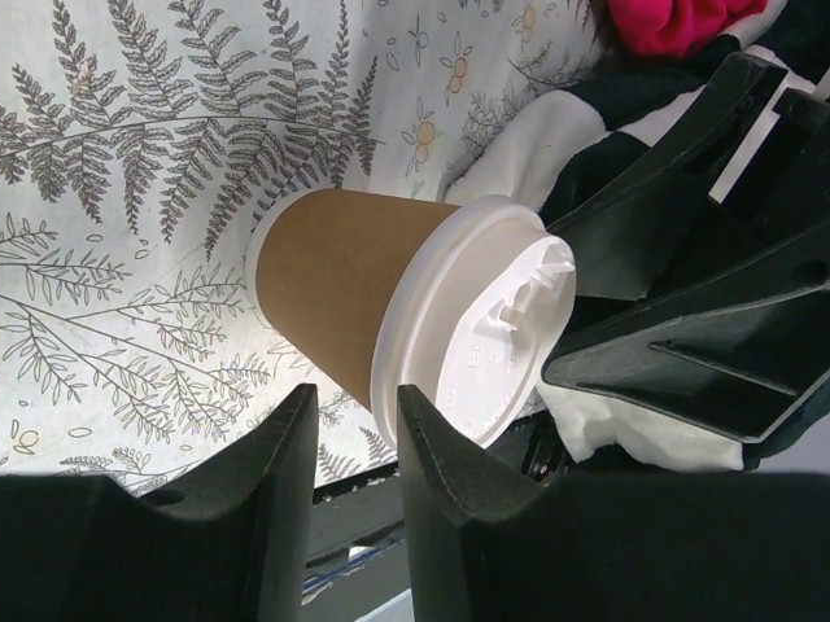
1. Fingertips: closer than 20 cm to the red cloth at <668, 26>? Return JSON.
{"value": false}
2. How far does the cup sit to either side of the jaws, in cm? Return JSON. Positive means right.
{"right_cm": 1.5}
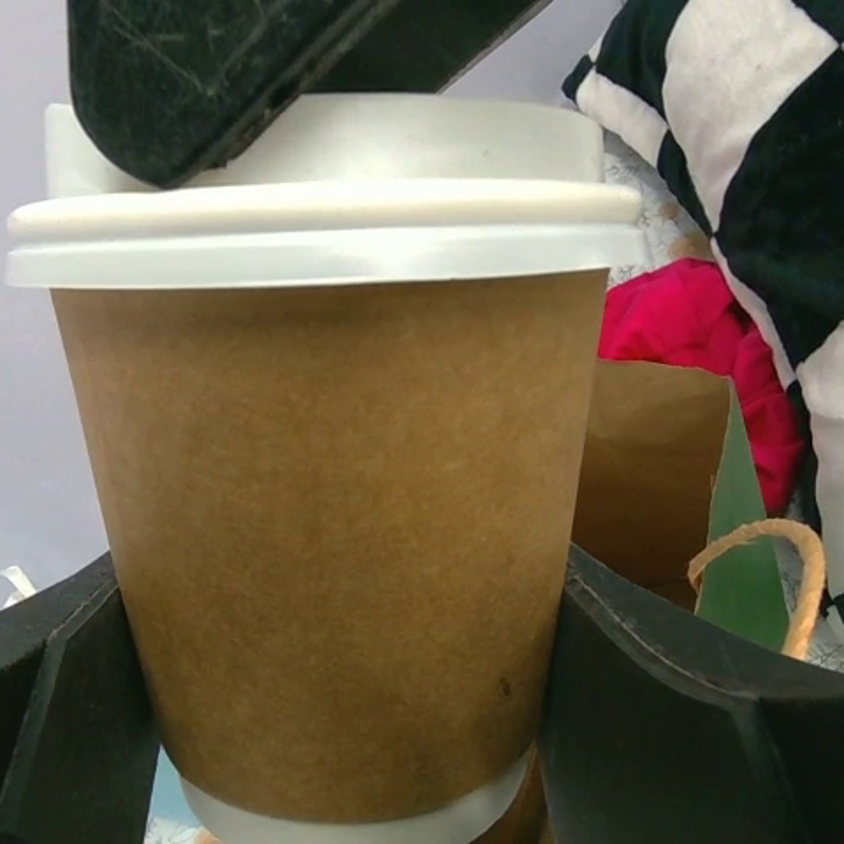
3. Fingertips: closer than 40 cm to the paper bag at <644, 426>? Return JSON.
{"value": true}
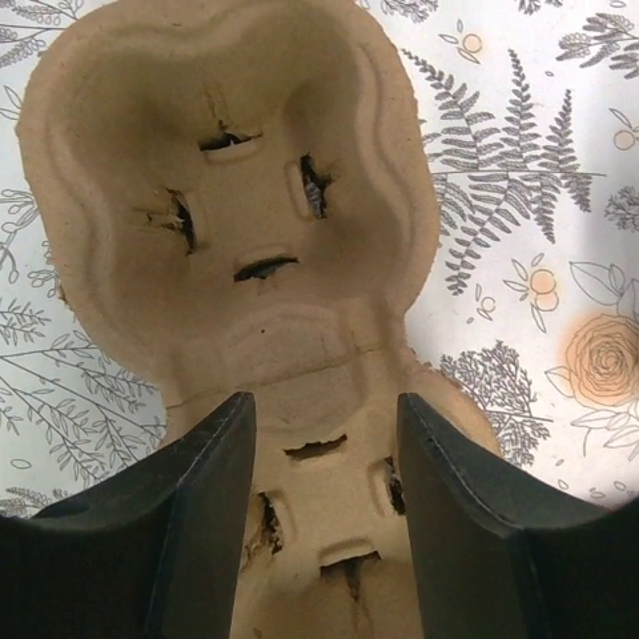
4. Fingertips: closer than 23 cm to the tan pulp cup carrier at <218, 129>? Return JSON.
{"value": true}
